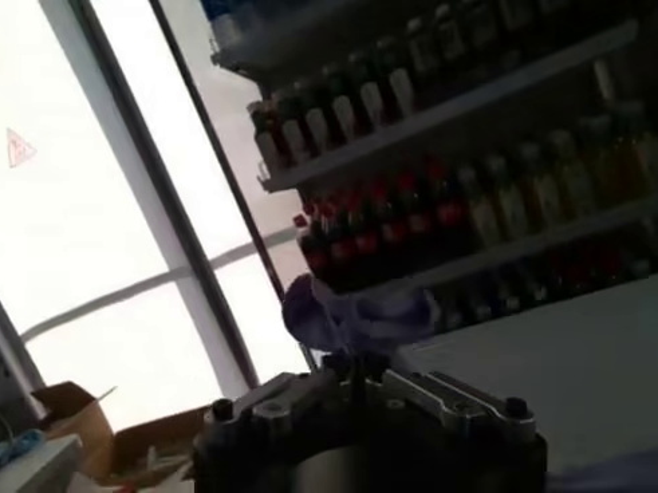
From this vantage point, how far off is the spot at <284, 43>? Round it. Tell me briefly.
Roughly 4 ft from the viewpoint.
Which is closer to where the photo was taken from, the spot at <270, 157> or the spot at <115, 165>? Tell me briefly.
Closer: the spot at <270, 157>
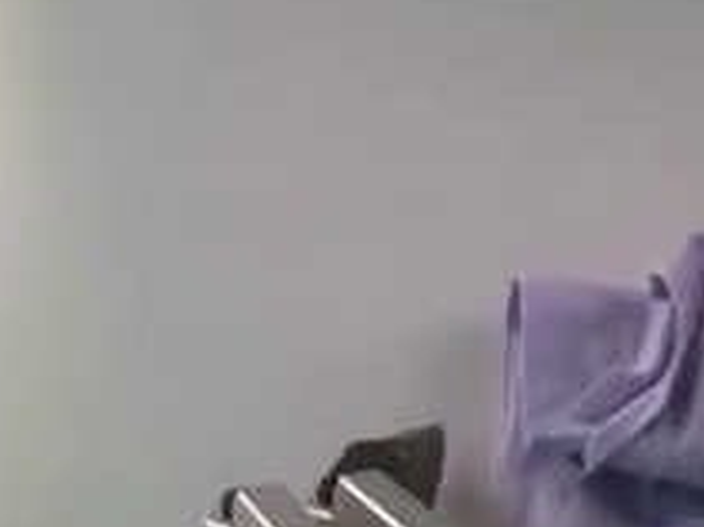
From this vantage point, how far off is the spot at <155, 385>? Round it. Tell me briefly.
Roughly 1 ft from the viewpoint.
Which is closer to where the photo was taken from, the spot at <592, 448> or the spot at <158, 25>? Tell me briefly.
Closer: the spot at <592, 448>
